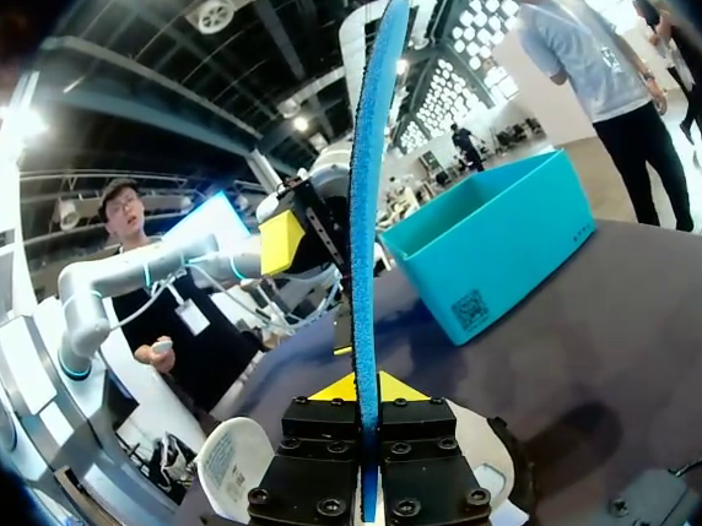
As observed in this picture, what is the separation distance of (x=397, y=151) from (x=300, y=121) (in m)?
3.03

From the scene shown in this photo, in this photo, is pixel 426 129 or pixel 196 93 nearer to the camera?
pixel 196 93

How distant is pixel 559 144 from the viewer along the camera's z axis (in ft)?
12.49

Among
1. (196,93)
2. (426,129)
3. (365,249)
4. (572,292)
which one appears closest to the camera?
(365,249)

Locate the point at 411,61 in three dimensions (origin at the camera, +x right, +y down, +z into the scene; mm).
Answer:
(1579, -5818, 5599)

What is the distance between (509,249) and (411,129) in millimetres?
8268

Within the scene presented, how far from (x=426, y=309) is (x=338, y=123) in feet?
25.70

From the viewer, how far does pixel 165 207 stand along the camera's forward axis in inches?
208.82

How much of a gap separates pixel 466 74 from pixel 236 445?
7975mm

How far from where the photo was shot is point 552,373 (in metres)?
0.17

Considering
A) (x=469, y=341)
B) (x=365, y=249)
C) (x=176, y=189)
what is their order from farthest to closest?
(x=176, y=189), (x=469, y=341), (x=365, y=249)

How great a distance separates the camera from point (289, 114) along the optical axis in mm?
5740

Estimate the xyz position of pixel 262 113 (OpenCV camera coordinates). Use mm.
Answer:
(-2299, -3790, 5477)

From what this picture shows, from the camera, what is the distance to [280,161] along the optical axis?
7316 millimetres

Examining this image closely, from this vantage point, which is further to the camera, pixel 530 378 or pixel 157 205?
pixel 157 205

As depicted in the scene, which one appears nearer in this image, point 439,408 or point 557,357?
point 439,408

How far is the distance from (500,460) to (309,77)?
262.68 inches

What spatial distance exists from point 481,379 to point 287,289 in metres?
2.98

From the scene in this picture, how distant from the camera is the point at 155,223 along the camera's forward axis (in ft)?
17.02

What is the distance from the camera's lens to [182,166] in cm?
498.9

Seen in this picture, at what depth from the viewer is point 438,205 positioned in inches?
24.35

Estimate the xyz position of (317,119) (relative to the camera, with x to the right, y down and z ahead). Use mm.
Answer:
(-1003, -4028, 6420)

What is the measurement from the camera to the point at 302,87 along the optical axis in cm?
515.1
